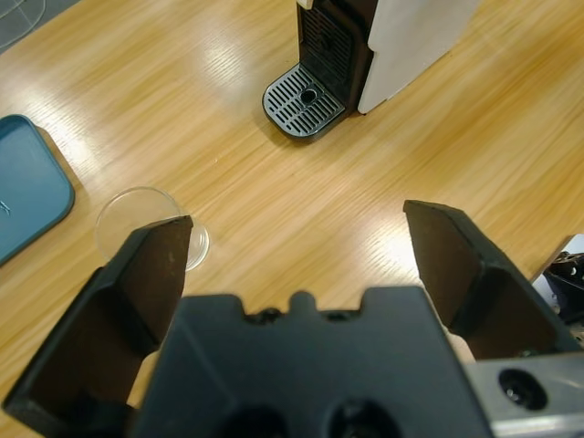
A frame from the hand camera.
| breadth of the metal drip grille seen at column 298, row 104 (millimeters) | 80 |
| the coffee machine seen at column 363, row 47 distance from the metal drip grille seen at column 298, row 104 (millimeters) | 99 |
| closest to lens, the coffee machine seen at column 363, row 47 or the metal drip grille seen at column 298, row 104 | coffee machine |
